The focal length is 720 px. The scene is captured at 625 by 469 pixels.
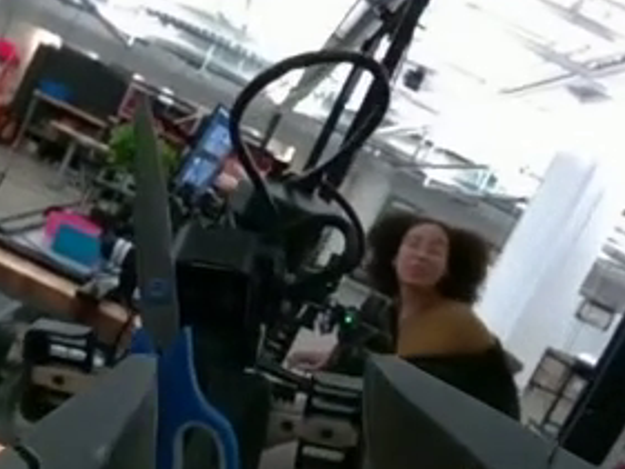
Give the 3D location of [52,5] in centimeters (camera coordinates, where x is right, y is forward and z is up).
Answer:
(-193.6, 519.6, 170.6)

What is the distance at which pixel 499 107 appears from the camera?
555.0 centimetres

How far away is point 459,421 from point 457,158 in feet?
18.491

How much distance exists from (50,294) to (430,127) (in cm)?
429.6

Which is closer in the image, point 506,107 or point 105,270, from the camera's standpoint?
point 105,270

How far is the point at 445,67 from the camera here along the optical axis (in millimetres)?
5502

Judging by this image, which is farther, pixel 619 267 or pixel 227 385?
pixel 619 267

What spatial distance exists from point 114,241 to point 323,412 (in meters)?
1.690

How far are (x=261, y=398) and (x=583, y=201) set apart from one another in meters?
5.151

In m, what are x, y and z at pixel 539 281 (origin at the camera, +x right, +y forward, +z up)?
(1.512, 5.147, -0.325)

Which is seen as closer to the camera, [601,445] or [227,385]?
[227,385]

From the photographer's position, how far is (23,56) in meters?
5.192

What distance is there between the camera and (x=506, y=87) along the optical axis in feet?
18.083

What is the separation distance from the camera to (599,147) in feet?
17.193

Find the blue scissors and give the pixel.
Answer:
(181,425)

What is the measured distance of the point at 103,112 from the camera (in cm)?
529.9

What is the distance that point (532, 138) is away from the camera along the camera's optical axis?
18.327 feet

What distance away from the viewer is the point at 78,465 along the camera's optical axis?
66mm
